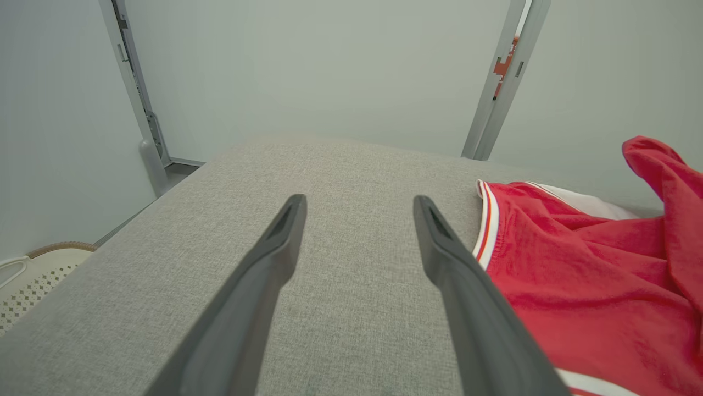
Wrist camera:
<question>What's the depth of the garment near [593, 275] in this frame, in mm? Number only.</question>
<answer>207</answer>
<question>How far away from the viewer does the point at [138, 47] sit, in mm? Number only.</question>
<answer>749</answer>
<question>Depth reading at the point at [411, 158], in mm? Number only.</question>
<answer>434</answer>
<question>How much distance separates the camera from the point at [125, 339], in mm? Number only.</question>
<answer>178</answer>
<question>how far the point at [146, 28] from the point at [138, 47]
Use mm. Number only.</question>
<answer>66</answer>
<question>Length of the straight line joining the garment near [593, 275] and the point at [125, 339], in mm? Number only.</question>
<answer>353</answer>
